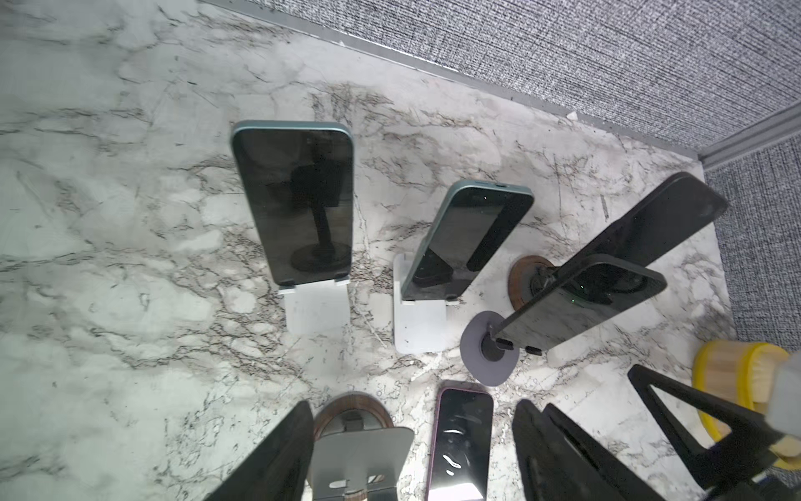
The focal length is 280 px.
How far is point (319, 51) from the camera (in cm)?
37.2
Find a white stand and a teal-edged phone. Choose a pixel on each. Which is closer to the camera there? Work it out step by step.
White stand: pixel (315, 303), depth ~ 30.0 cm
Teal-edged phone: pixel (293, 157), depth ~ 17.2 cm
Comparison: 17.2 < 30.0
Closer to the camera: teal-edged phone
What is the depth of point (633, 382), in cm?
22.1
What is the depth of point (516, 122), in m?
0.449
